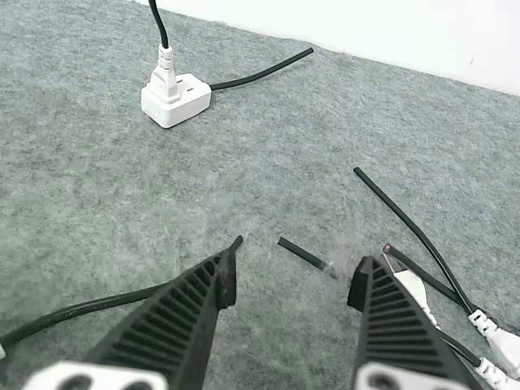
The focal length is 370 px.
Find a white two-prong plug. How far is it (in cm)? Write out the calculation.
Location: (172, 97)
Endpoints: (146, 112), (185, 74)
Span in the image = √((185 - 146)² + (112 - 74)²) = 54 px
Real span ≈ 4.0 cm
Distance from the camera = focal length × real span / span in the image = 370 × 4.0 / 54 = 27.4 cm
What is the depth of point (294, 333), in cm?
18.8
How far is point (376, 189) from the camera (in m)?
0.257
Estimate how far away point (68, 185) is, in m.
0.217
